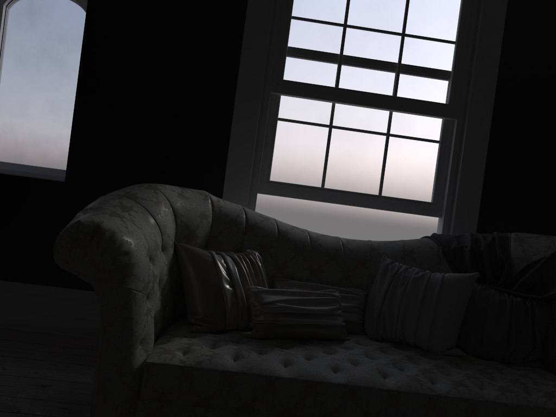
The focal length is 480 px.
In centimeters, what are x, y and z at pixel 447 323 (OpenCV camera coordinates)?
(87, 54, 247)

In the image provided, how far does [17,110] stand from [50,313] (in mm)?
1600

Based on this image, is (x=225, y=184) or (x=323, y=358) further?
(x=225, y=184)

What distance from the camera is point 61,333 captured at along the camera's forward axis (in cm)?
342

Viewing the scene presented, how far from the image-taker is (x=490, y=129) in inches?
137

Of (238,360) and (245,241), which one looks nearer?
(238,360)

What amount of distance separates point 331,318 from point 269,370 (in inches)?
23.0

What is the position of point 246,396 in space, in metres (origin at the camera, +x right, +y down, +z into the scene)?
(-0.12, 0.70, 1.88)

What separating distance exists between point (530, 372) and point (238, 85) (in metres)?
2.47

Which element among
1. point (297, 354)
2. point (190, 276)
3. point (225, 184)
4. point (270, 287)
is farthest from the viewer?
point (225, 184)

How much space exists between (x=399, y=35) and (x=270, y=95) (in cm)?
104

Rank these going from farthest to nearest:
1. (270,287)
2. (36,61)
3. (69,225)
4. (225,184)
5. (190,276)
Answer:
(36,61) > (225,184) > (270,287) > (190,276) > (69,225)

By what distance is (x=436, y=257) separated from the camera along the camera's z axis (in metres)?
2.91

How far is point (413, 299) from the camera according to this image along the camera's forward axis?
2540 millimetres

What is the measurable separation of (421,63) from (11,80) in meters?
3.12

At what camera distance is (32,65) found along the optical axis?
12.3 ft

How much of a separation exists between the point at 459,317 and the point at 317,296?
74 cm

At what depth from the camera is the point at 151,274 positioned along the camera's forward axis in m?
2.06

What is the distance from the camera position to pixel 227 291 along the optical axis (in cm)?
237

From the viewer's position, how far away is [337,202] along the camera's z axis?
11.5 feet

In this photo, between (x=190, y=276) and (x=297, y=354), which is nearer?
(x=297, y=354)

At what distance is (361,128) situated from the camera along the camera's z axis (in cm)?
352

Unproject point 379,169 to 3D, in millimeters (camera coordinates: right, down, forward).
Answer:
(748, -356, 3537)
